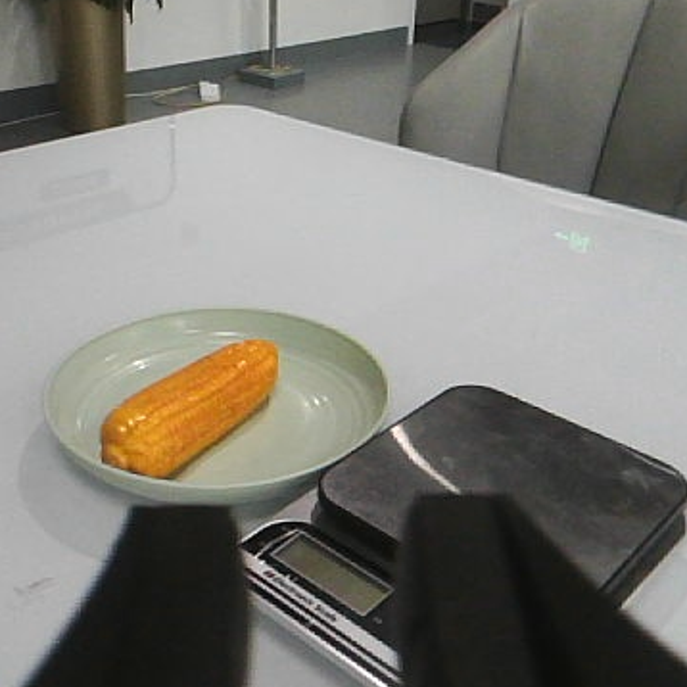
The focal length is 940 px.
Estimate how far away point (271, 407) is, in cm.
56.4
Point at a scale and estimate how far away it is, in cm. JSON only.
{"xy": [601, 499], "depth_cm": 44.2}
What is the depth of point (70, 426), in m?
0.531
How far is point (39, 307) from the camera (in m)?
0.688
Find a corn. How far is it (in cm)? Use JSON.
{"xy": [187, 409], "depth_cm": 49.7}
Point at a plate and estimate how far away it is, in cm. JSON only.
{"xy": [325, 409], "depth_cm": 56.2}
